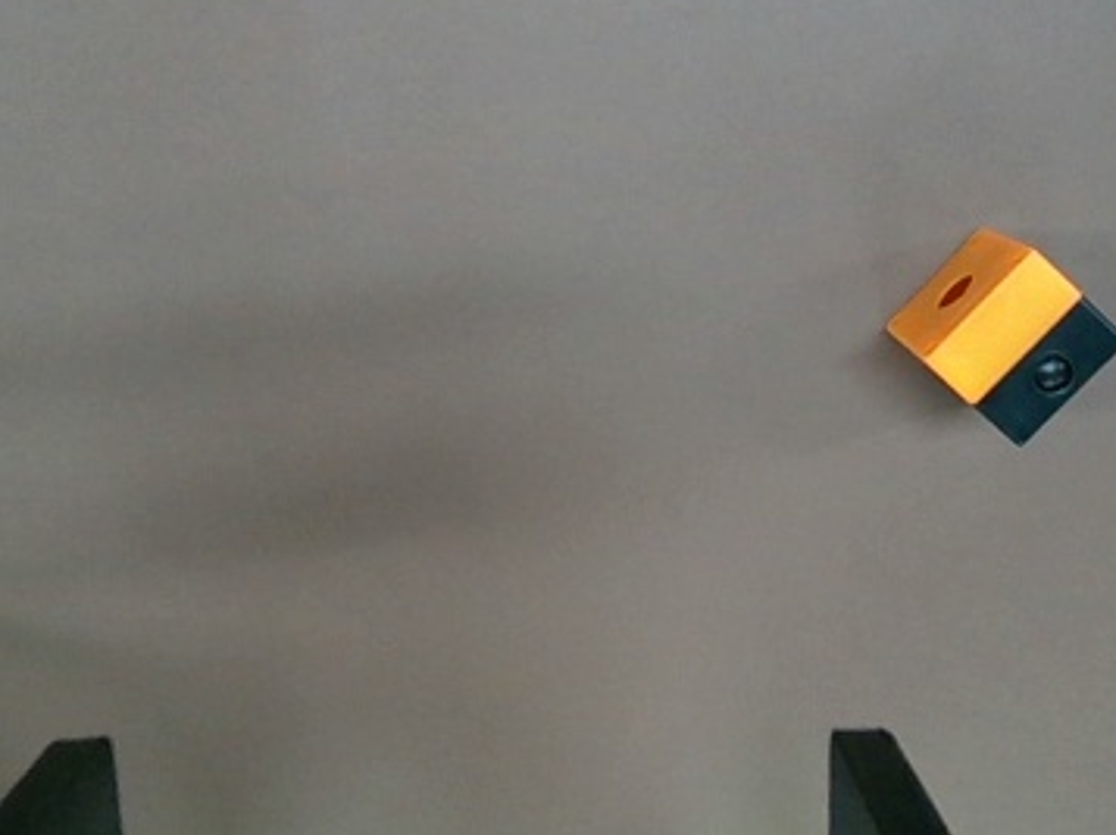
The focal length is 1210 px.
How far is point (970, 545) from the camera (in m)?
0.653
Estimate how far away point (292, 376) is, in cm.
63.9
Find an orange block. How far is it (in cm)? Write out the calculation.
Location: (989, 308)
Endpoints: (930, 365), (1038, 257)
Size in the image = sqrt((1038 - 930)^2 + (365 - 257)^2) = 153 px
True size ≈ 6.9 cm
Depth = focal length * true size / size in the image = 1210 * 6.9 / 153 = 54.6 cm
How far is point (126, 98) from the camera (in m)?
0.610
